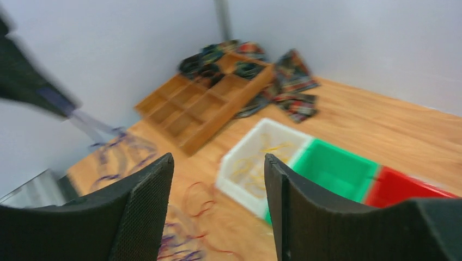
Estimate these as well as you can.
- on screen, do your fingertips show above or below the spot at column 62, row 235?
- The fingertips appear above the spot at column 62, row 235 in the photo.
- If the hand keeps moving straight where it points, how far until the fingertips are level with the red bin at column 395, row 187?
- Close to 9.8cm.
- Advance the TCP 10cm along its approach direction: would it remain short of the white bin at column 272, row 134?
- yes
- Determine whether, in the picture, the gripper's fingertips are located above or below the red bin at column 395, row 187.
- The gripper's fingertips appear above the red bin at column 395, row 187 in the picture.
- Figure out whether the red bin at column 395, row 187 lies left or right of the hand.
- The red bin at column 395, row 187? right.
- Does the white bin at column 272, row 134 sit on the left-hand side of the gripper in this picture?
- no
